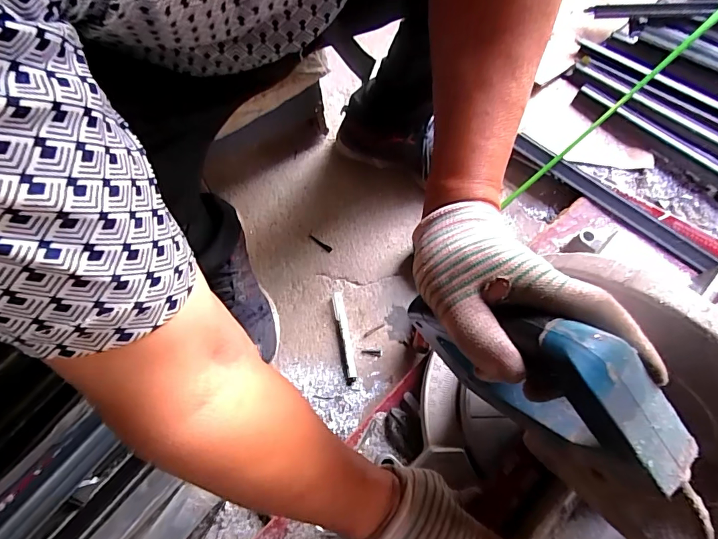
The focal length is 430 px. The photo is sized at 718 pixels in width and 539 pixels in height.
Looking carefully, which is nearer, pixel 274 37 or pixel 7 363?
pixel 274 37

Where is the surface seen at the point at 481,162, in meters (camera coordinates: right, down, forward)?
(0.087, -0.075, 0.301)

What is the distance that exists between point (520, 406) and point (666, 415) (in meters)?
0.103

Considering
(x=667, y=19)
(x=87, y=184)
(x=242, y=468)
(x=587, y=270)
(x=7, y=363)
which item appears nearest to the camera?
(x=87, y=184)

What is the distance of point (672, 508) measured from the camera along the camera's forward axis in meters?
0.257

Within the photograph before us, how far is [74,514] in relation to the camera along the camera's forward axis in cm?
53.7

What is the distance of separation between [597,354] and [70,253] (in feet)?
0.811

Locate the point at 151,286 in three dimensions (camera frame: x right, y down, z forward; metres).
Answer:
(-0.093, 0.008, 0.197)

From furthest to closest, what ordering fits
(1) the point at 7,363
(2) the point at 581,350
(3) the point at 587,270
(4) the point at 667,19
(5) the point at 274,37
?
(4) the point at 667,19 > (1) the point at 7,363 > (5) the point at 274,37 > (3) the point at 587,270 > (2) the point at 581,350

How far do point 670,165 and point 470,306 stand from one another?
685mm

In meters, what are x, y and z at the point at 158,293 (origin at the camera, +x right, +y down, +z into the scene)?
(-0.091, 0.011, 0.199)

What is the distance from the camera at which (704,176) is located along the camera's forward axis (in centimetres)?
71.0

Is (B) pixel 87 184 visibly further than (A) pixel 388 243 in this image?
No

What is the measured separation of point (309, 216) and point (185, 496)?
17.26 inches

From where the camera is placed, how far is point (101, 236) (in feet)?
0.577

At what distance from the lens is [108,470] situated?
0.554 metres

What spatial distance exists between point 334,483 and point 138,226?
0.802 ft

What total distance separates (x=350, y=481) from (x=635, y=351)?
236 millimetres

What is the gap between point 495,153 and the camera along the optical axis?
30.6 centimetres

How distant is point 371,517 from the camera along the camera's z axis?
1.221 feet

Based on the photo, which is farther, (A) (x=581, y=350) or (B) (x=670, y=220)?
(B) (x=670, y=220)

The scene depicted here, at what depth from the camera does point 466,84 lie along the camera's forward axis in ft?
0.975

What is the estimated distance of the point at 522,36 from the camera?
285 mm
